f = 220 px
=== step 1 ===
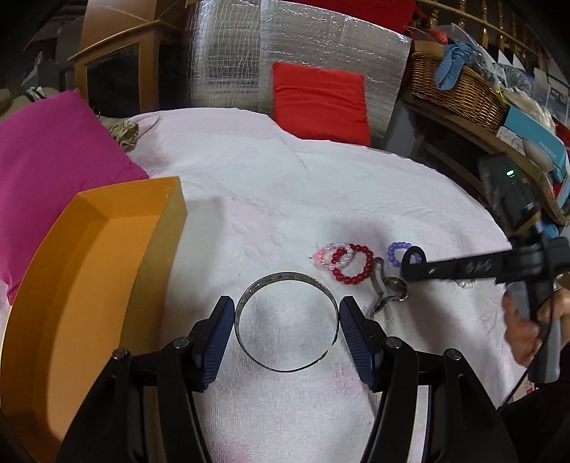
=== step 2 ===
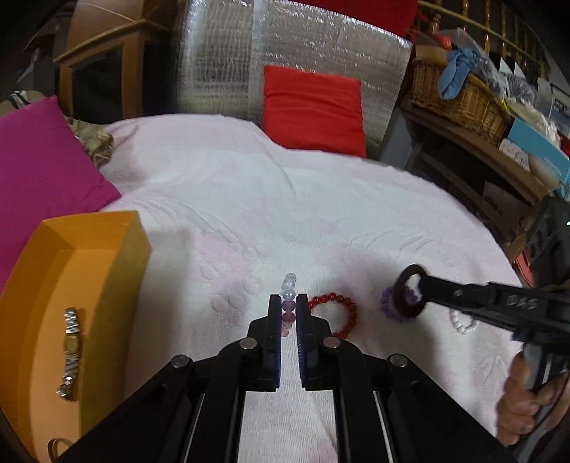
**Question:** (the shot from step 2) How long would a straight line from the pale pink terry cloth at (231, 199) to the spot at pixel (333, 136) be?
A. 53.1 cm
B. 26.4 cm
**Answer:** A

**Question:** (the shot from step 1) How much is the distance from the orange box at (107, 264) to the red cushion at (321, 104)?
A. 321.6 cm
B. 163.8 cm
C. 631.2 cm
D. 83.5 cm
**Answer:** D

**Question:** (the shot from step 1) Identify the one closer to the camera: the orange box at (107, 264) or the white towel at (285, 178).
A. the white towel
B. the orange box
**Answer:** B

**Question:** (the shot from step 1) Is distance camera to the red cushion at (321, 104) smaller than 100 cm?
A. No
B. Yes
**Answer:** B

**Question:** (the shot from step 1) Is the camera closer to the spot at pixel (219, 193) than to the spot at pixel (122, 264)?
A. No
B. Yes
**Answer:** A

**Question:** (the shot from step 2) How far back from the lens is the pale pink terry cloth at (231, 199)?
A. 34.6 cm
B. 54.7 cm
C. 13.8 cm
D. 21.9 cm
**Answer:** A

